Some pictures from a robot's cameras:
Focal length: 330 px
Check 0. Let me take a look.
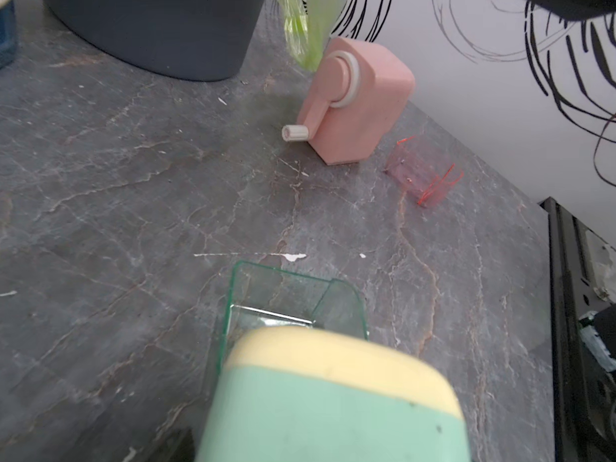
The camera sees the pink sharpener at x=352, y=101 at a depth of 25.4 centimeters.
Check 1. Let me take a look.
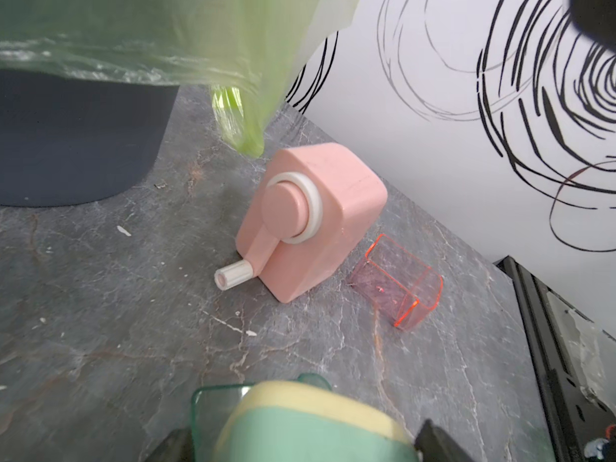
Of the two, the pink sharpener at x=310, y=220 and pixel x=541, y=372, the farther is pixel x=541, y=372.
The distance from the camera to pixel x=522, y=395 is 27.3 centimeters.
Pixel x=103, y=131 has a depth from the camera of 16.3 centimeters.
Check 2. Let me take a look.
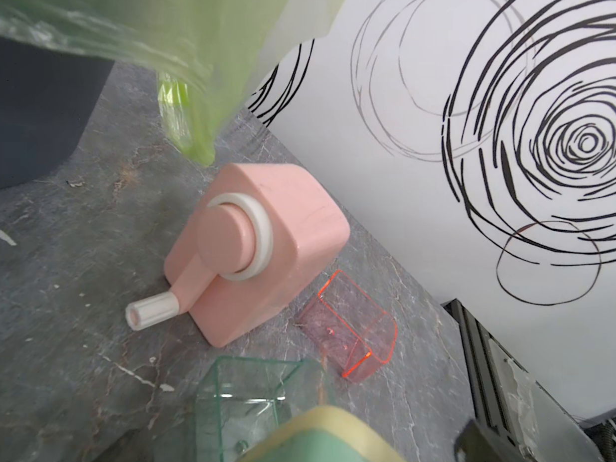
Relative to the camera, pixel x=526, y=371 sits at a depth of 48.7 centimeters.
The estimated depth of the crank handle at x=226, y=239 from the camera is 13.5 centimeters.
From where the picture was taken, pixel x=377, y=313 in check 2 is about 30.8 centimeters away.
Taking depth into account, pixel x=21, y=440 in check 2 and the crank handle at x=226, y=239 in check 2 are 8.9 centimeters apart.
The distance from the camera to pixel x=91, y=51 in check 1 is 9.5 centimeters.
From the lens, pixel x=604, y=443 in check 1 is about 23.6 centimeters away.
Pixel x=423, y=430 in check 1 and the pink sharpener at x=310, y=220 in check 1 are 10.3 centimeters apart.
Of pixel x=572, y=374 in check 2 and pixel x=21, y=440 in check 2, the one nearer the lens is pixel x=21, y=440 in check 2.
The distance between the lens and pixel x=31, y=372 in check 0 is 11.0 centimeters.
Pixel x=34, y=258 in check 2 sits 14.1 centimeters from the camera.
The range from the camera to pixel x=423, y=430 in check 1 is 8.9 centimeters.
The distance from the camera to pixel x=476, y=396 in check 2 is 32.9 centimeters.
